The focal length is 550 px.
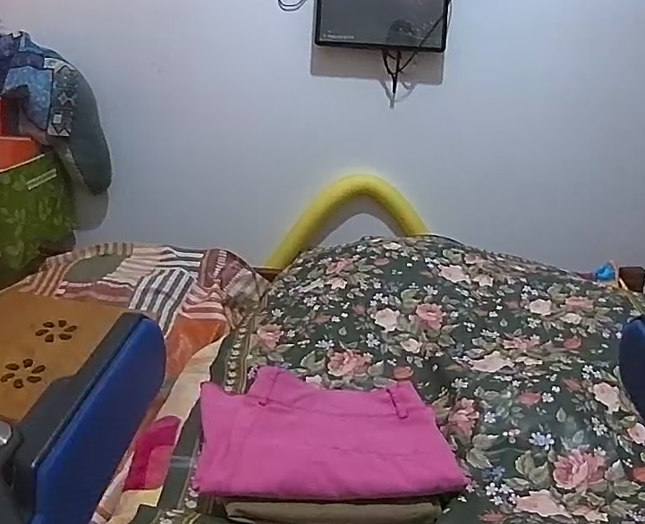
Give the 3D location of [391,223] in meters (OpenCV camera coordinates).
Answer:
(0.227, -0.125, 1.804)

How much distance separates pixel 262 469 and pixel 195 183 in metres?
1.426

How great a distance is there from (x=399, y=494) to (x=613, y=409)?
30.0 cm

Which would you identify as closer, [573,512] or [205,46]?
[573,512]

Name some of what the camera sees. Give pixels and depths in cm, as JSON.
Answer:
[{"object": "wooden lap table", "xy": [6, 369], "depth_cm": 75.7}, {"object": "folded olive-brown garment", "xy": [333, 512], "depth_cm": 48.3}, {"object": "striped blanket", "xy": [149, 280], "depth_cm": 114.8}]

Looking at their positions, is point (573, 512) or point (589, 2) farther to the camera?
point (589, 2)

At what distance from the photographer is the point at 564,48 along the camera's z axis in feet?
5.128

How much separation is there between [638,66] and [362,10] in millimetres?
974

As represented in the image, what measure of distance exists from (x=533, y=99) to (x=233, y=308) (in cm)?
116.8

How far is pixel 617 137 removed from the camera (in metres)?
1.664

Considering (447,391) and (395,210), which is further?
(395,210)

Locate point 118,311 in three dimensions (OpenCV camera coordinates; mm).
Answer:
(-382, 103, 984)

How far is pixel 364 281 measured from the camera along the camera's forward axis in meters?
0.955

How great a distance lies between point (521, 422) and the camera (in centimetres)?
59.8

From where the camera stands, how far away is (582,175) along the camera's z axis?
1.723 metres

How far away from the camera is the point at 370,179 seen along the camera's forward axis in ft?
5.739

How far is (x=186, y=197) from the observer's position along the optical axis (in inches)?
71.66

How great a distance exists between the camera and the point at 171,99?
5.584 ft
